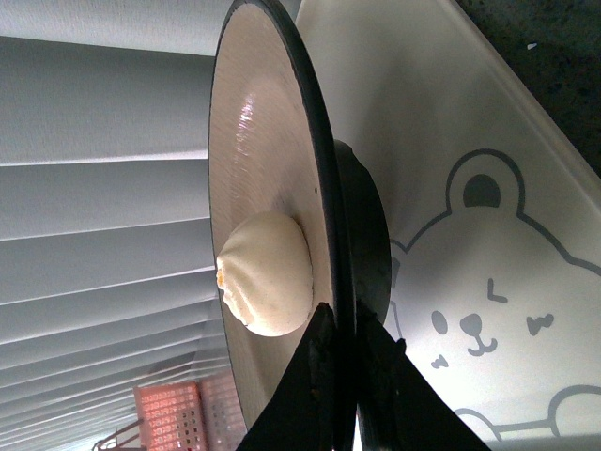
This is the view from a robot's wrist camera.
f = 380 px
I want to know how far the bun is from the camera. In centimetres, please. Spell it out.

sixteen centimetres

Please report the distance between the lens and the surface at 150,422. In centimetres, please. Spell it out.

ninety-eight centimetres

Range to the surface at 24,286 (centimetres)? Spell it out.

forty-seven centimetres

